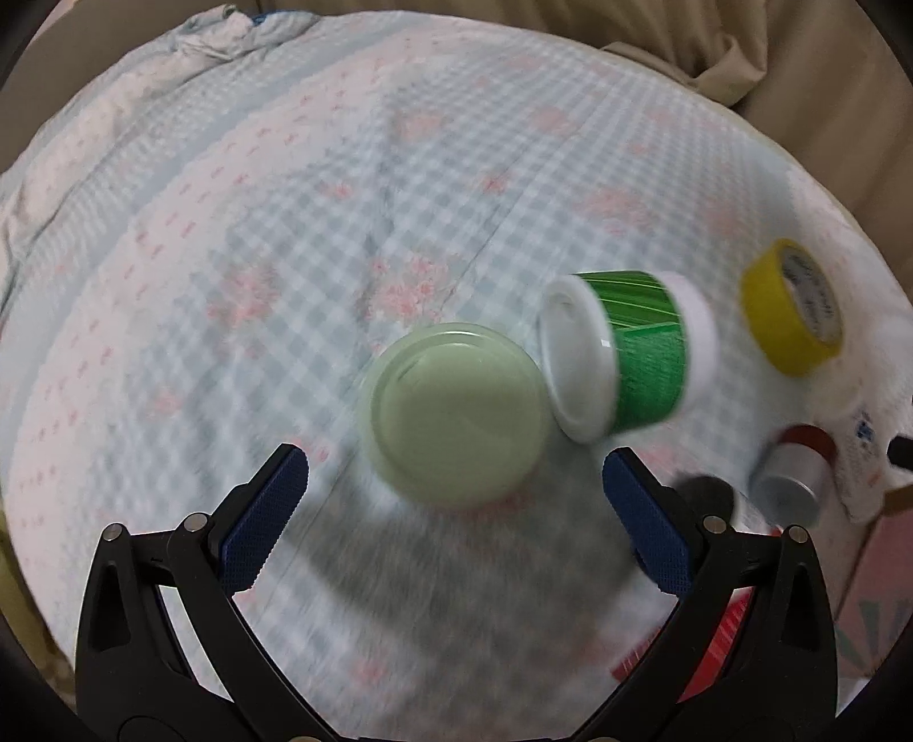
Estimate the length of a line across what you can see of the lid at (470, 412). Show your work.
Physical size ≈ 7.2 cm
Endpoints: (360, 432), (546, 399)
Size in the image = √((546 - 360)² + (432 - 399)²) = 189 px
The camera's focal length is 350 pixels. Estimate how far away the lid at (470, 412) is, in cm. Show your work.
Distance from the camera = focal length · physical size / size in the image = 350 · 7.2 / 189 = 13.3 cm
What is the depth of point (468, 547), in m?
0.12
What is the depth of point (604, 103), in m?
0.26
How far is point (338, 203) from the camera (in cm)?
18.1
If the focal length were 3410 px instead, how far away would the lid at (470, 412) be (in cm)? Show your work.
Distance from the camera = focal length · physical size / size in the image = 3410 · 7.2 / 189 = 129.9 cm
